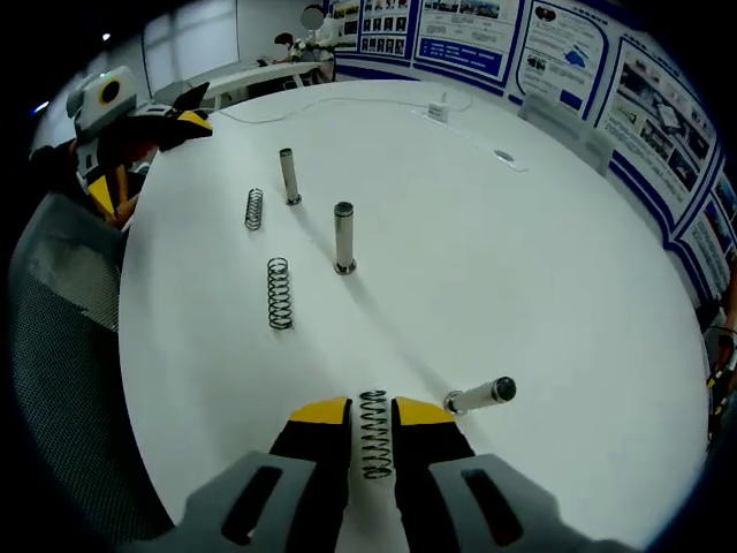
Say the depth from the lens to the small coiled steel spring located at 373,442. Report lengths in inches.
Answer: 4.6 inches
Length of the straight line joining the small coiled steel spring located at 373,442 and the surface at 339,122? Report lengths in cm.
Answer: 45.6 centimetres
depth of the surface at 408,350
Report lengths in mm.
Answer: 150 millimetres
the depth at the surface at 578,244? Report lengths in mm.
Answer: 236 millimetres
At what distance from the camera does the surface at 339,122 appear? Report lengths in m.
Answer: 0.361 metres
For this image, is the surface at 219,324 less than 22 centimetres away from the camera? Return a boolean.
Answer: True
